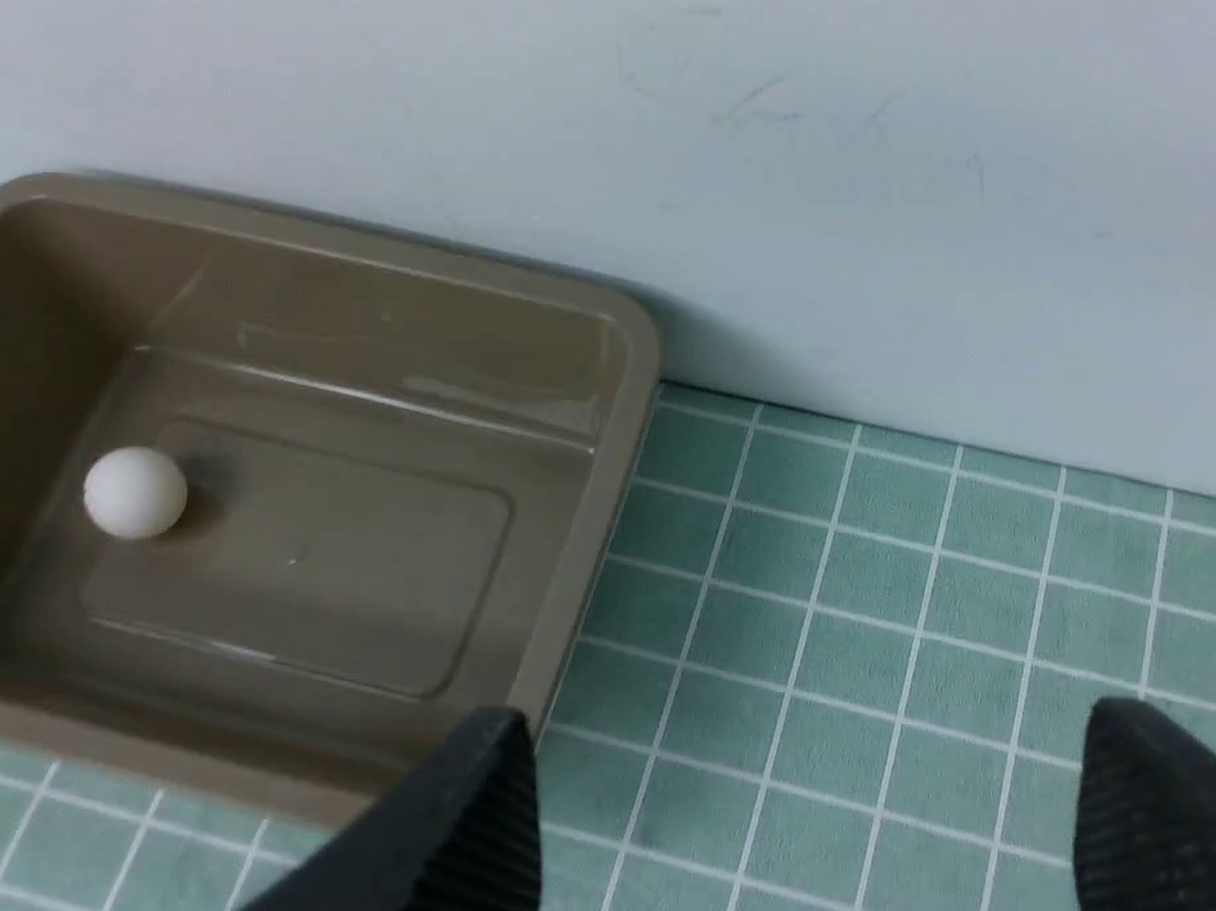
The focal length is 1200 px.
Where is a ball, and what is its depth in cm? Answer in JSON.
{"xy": [133, 487], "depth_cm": 52.1}
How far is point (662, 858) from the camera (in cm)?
48.6
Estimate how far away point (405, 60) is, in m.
0.399
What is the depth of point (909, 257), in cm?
43.3
